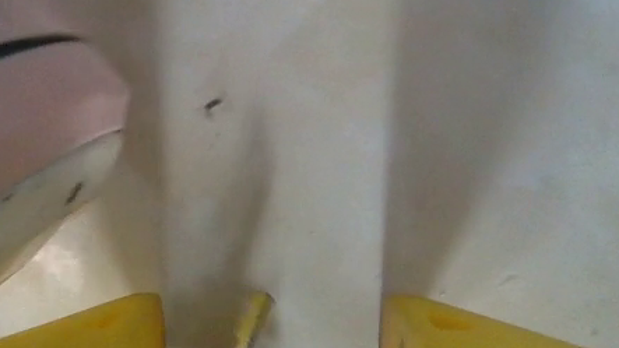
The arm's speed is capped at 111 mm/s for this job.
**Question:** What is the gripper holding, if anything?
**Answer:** nothing that can be seen

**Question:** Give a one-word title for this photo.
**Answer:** Workspace

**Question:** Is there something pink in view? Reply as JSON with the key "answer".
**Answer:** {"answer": "yes"}

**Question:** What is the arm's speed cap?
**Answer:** 111 mm/s

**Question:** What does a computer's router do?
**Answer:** forwards data between networks

